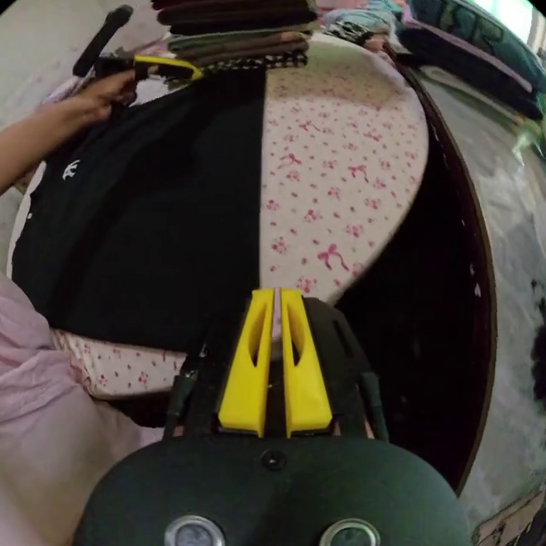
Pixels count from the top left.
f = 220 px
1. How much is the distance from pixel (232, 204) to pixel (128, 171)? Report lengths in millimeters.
about 296 millimeters
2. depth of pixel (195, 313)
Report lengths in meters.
about 0.277 meters
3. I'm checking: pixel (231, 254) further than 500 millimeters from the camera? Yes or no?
no
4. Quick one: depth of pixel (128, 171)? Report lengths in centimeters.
about 39.6 centimeters
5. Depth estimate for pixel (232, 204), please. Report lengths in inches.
about 12.7 inches
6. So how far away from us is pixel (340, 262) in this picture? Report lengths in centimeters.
about 27.7 centimeters
